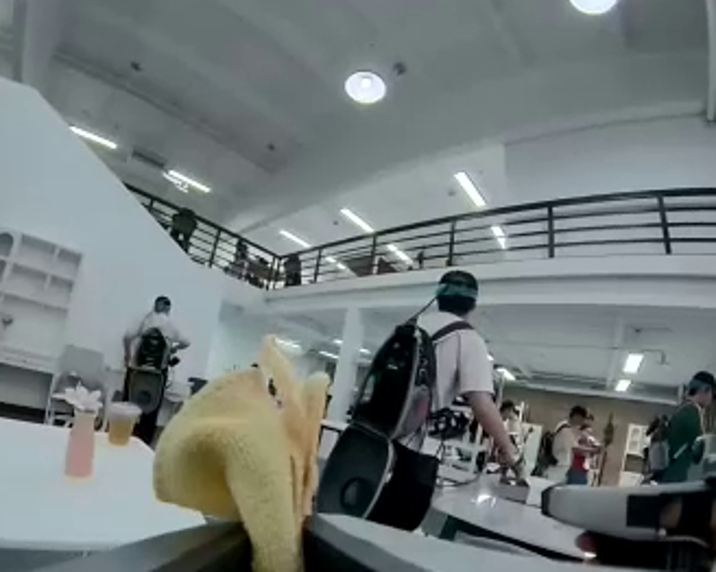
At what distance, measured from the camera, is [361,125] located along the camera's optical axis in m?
6.159

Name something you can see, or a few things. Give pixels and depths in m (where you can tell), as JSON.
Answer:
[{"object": "pink cup", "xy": [84, 444], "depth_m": 0.415}, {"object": "cloth", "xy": [254, 461]}, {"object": "black backpack", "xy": [394, 378]}]

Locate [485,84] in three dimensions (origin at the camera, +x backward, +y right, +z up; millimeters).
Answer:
(-4771, 1990, 3049)

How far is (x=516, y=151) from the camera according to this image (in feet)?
15.674

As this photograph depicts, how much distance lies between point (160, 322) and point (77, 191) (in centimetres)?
170.2

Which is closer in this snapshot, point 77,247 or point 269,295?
point 77,247

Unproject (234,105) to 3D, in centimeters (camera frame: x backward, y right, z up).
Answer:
(-576.5, -215.7, 352.4)

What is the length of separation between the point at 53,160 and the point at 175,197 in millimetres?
5583

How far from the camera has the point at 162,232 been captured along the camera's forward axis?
11.595 feet

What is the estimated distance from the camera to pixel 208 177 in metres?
7.594

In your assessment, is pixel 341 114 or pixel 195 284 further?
pixel 341 114

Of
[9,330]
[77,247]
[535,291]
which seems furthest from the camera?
[535,291]

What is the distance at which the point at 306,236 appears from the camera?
9.783m

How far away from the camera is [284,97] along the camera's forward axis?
562.5 cm

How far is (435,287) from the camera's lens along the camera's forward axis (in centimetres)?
437.0

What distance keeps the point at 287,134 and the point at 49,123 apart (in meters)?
4.556

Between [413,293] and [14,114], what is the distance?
514.9cm

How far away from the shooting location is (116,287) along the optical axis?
299.3 centimetres
